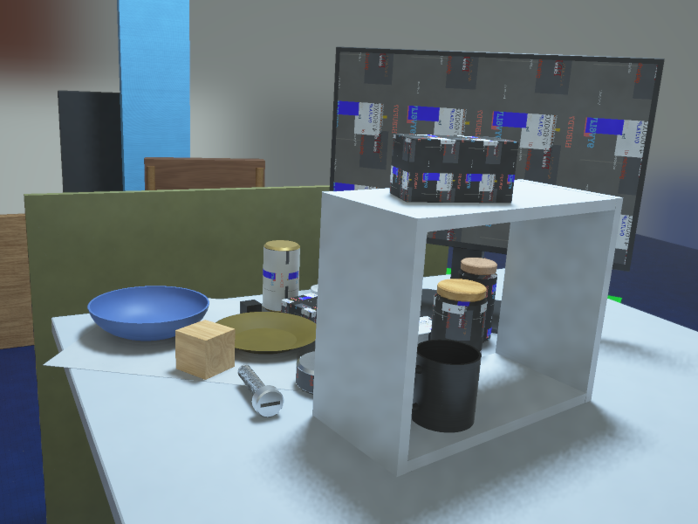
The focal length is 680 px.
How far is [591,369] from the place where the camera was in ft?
3.062

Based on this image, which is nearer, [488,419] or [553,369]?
[488,419]

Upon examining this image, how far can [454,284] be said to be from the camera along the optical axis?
1054 millimetres

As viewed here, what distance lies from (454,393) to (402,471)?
0.371ft

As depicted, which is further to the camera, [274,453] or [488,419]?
[488,419]

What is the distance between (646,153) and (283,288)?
0.653 metres

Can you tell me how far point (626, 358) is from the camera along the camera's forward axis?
1.112 m

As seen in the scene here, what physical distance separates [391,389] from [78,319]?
659 mm

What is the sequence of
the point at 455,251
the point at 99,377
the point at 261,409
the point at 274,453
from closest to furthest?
the point at 274,453 < the point at 261,409 < the point at 99,377 < the point at 455,251

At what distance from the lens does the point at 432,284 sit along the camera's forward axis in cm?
146.8

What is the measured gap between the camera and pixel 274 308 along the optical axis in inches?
48.40

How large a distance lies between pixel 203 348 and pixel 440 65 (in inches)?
25.54

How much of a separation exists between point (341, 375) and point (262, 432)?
12.0cm

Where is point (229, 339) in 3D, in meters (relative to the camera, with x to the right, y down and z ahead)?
(-0.171, 0.111, 0.975)

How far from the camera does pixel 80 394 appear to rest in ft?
2.914

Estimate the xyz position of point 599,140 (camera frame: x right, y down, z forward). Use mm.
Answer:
(419, -203, 1132)

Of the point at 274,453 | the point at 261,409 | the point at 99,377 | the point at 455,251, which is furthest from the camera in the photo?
the point at 455,251

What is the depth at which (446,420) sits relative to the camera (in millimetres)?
808

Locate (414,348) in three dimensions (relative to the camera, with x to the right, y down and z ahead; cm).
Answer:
(6.9, 9.1, 70.9)

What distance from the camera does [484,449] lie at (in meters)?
0.808

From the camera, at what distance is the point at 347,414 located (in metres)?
0.803

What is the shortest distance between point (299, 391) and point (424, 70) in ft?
2.059

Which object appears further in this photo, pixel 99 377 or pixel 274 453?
pixel 99 377
